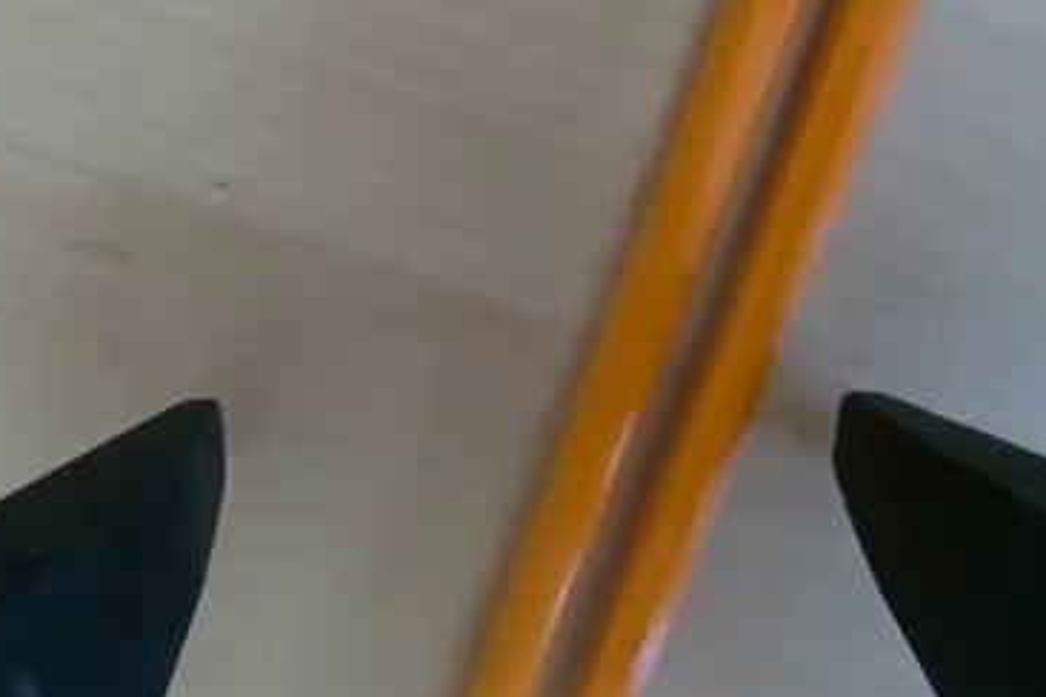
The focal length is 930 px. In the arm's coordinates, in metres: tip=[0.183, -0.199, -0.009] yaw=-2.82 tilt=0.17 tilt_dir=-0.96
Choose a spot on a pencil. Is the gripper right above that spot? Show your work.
Pencil: at (735, 315)
Where the gripper would land: (542, 419)
Offset right in the image ~ 0.024 m
Offset up in the image ~ 0.014 m
Image right, in the arm's axes = (cos(yaw), sin(yaw)) = (cos(-2.82), sin(-2.82)) = (-0.949, -0.316)
Image up, in the arm's axes = (-sin(yaw), cos(yaw)) = (0.316, -0.949)
Move = offset right * image right + offset up * image up = 0.024 * (-0.949, -0.316) + 0.014 * (0.316, -0.949) = (-0.018, -0.021) m
Goal = tip + move = (0.183, -0.199) + (-0.018, -0.021) = (0.165, -0.220) m
Length of the move = sqrt((-0.018)**2 + (-0.021)**2) = 0.028 m
Lined up (within 0.02 m)? 0.028 >= 0.02, so no
